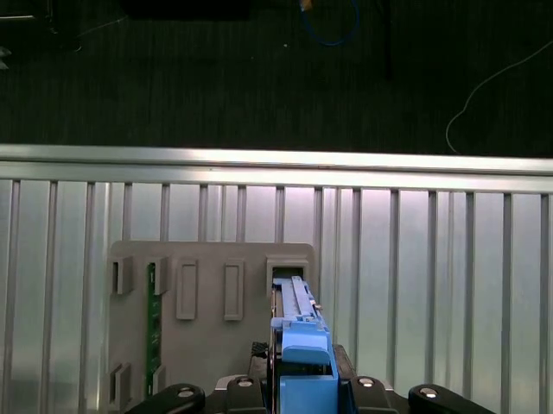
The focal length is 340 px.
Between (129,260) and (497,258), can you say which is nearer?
(129,260)

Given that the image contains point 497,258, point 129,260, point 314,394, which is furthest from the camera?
point 497,258

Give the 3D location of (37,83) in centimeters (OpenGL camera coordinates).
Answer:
(-83.5, 44.8, -118.0)

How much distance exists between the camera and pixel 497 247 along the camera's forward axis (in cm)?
35.6

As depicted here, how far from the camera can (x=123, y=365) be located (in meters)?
0.341

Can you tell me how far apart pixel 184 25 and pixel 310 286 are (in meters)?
1.157

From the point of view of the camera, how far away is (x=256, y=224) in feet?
1.162

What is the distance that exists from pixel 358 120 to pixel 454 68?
15.14 inches

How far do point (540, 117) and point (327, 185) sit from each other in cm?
123.1

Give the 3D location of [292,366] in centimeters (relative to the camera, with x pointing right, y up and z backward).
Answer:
(0.6, -5.8, -12.6)

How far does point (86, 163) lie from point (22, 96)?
44.61 inches

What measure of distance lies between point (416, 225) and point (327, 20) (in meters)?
1.067

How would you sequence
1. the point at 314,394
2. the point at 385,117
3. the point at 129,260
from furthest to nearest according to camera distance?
the point at 385,117, the point at 129,260, the point at 314,394

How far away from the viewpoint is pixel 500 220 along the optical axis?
356 millimetres

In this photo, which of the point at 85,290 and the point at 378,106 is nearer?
the point at 85,290

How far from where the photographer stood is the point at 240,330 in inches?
13.41

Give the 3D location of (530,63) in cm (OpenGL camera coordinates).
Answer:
(88.5, 51.7, -118.1)

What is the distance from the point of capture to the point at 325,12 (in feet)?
3.867

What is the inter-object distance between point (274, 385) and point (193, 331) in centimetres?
23.7

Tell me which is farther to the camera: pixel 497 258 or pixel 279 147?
pixel 279 147

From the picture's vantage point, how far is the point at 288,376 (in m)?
0.120

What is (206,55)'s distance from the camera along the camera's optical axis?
3.859 feet

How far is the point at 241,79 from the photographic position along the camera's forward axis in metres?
1.175
